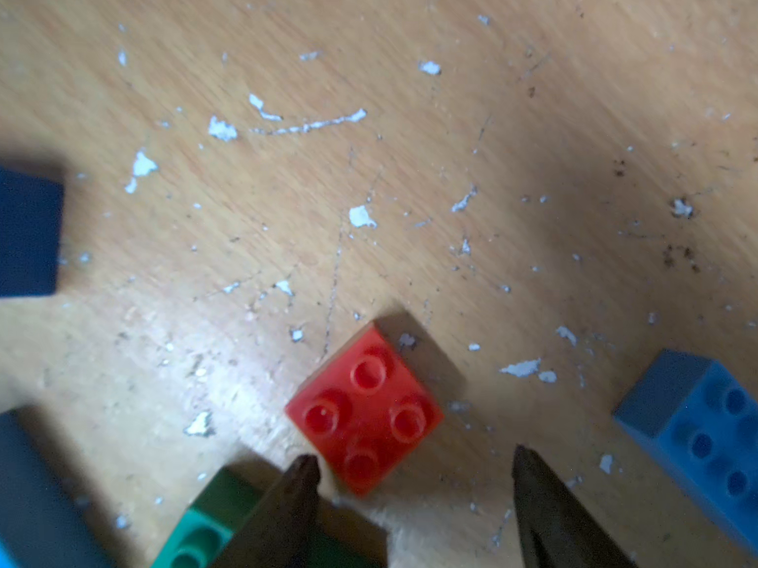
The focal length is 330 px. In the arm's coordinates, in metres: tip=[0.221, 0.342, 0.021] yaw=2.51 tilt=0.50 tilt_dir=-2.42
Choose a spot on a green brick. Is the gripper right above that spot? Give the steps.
Green brick: at (200, 532)
Where the gripper would land: (404, 446)
Gap right in the image ≈ -0.055 m
Gap up in the image ≈ -0.011 m
Image right, in the arm's axes = (cos(yaw), sin(yaw)) = (cos(2.51), sin(2.51)) = (-0.807, 0.590)
Image up, in the arm's axes = (-sin(yaw), cos(yaw)) = (-0.590, -0.807)
Move = gap right × image right + gap up × image up = -0.055 × (-0.807, 0.590) + (-0.011) × (-0.590, -0.807) = (0.051, -0.024) m
Target = tip + move = (0.221, 0.342) + (0.051, -0.024) = (0.272, 0.318) m
Distance to move = √(0.051² + (-0.024)²) = 0.056 m
Lined up (within 0.02 m)? 0.056 ≥ 0.02, so no
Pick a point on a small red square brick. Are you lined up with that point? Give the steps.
Small red square brick: at (363, 408)
Where the gripper would land: (404, 446)
Gap right in the image ≈ -0.014 m
Gap up in the image ≈ 0.019 m
Image right, in the arm's axes = (cos(yaw), sin(yaw)) = (cos(2.51), sin(2.51)) = (-0.807, 0.590)
Image up, in the arm's axes = (-sin(yaw), cos(yaw)) = (-0.590, -0.807)
Move = gap right × image right + gap up × image up = -0.014 × (-0.807, 0.590) + 0.019 × (-0.590, -0.807) = (0.000, -0.024) m
Target = tip + move = (0.221, 0.342) + (0.000, -0.024) = (0.221, 0.318) m
Distance to move = √(0.000² + (-0.024)²) = 0.024 m
Lined up (within 0.02 m)? 0.024 ≥ 0.02, so no
